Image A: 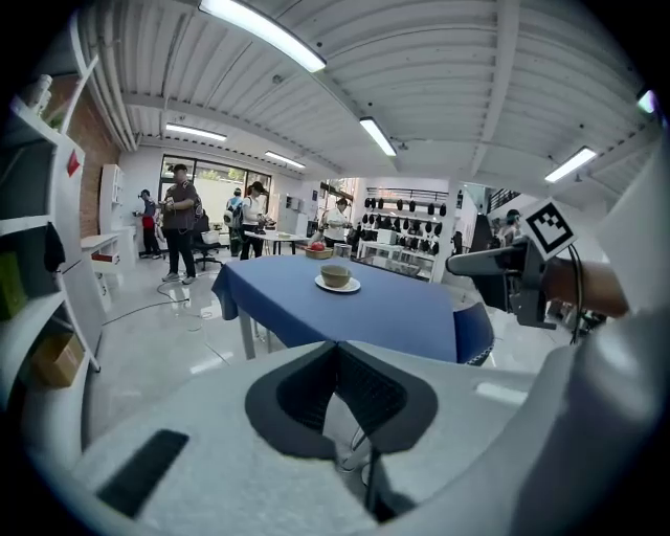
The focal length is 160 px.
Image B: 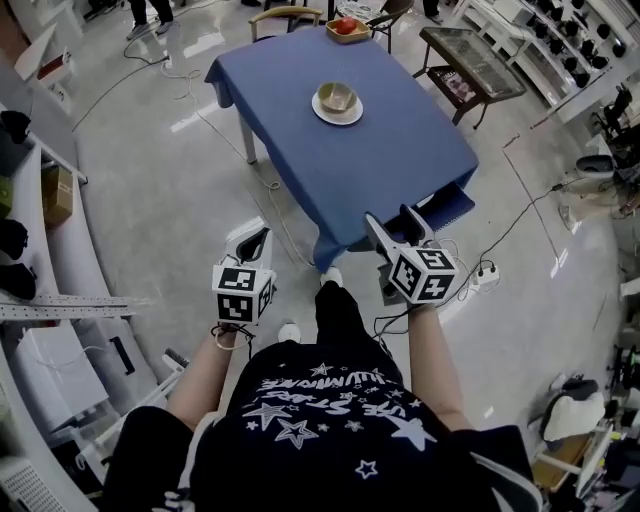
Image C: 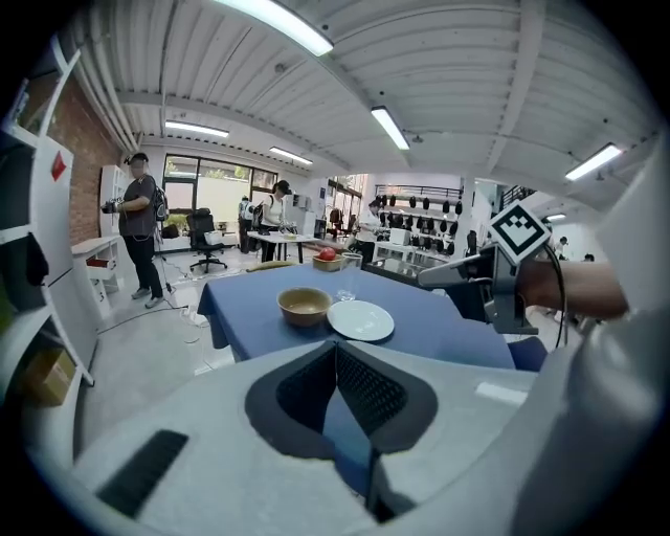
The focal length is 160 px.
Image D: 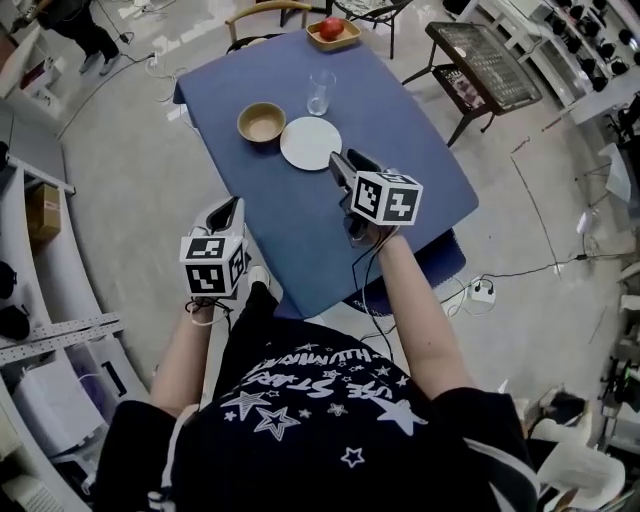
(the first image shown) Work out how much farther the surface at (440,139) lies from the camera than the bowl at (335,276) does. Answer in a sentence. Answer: The depth of the surface at (440,139) minus the depth of the bowl at (335,276) comes out to 1.59 metres.
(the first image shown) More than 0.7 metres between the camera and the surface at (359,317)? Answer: no
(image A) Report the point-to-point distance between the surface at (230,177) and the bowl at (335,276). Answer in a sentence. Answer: The distance separating the surface at (230,177) and the bowl at (335,276) is roughly 5.49 metres.
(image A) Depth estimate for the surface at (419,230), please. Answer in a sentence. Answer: The surface at (419,230) has a depth from the camera of 3.39 metres.
